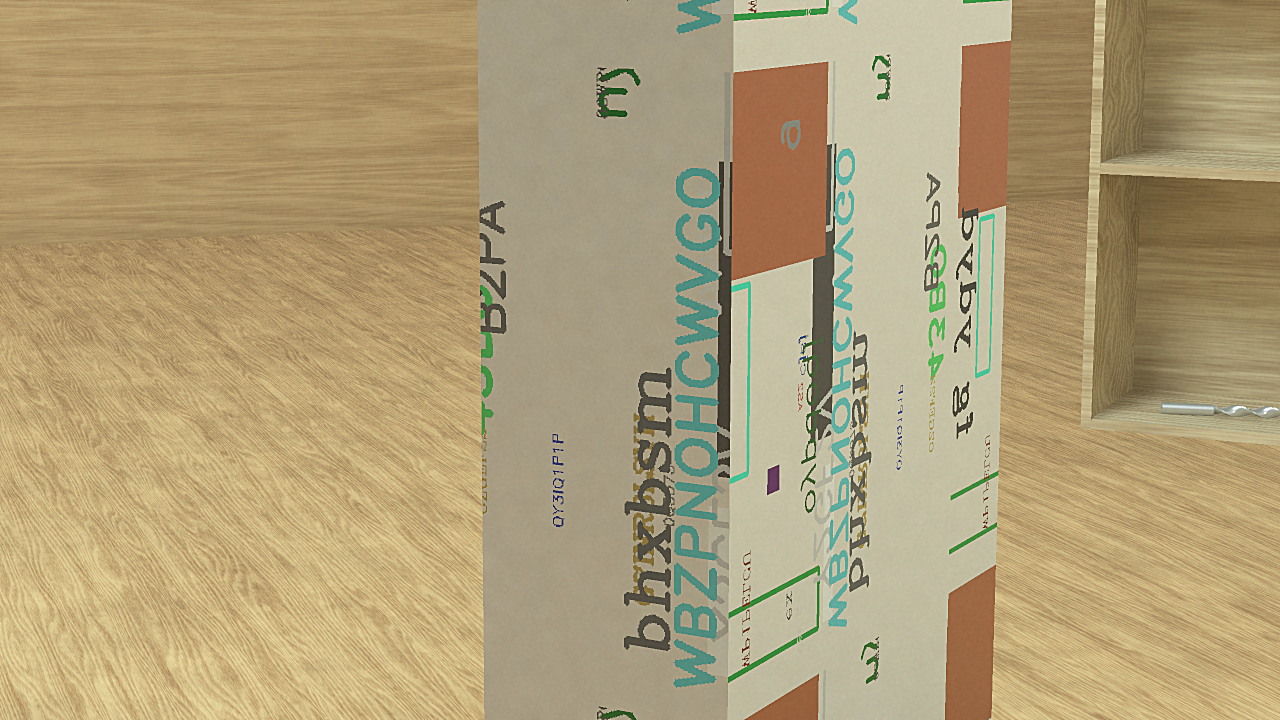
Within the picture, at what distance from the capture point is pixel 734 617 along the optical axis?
1.073 ft

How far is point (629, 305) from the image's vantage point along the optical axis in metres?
0.325

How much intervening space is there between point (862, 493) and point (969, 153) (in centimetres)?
6.1

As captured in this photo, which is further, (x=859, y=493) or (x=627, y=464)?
(x=859, y=493)

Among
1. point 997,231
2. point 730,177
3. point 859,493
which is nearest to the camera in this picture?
point 730,177

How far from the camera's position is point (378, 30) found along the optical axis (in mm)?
3707

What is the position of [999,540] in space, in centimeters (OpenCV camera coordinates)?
(27.7, 13.9, 187.9)

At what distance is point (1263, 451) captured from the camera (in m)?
2.197

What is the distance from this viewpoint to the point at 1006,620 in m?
1.665

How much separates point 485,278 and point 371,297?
9.066 ft

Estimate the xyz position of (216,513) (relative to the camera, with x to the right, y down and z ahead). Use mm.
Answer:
(-340, 123, 1960)

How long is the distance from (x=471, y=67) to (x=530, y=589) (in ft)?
11.384

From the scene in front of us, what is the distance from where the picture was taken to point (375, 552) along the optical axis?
1.840 metres

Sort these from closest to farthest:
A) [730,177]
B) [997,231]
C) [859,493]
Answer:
[730,177], [859,493], [997,231]

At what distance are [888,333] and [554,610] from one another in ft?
0.220

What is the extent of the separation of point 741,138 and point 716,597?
2.41 inches

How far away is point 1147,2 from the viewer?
2.371 meters

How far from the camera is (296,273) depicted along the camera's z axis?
10.786ft

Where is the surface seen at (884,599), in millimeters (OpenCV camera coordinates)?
(37, 36, 372)

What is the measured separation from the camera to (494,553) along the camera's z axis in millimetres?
342
